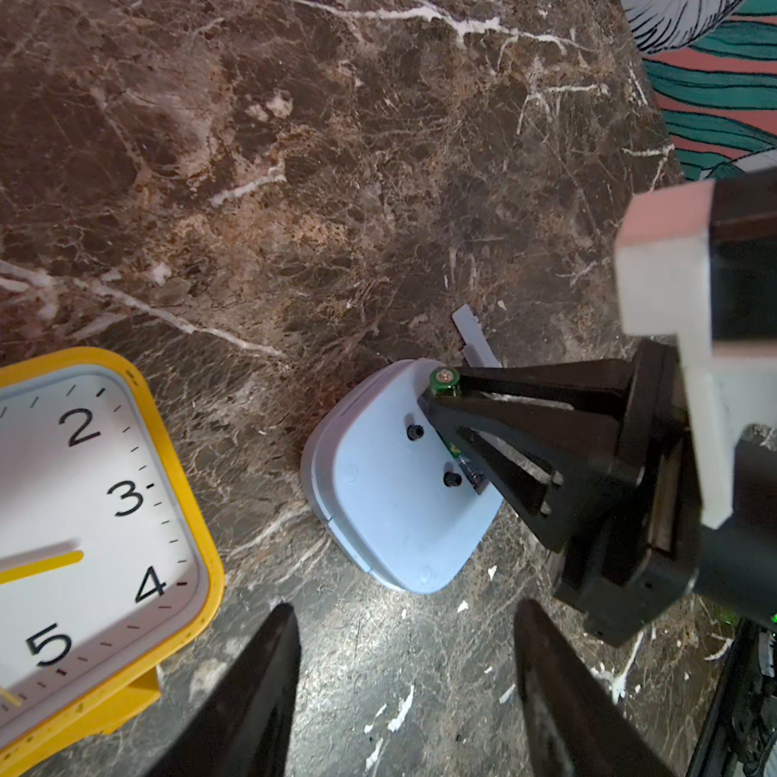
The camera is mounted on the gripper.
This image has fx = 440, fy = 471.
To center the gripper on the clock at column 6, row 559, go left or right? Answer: left
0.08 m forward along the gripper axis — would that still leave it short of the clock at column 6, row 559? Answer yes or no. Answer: no
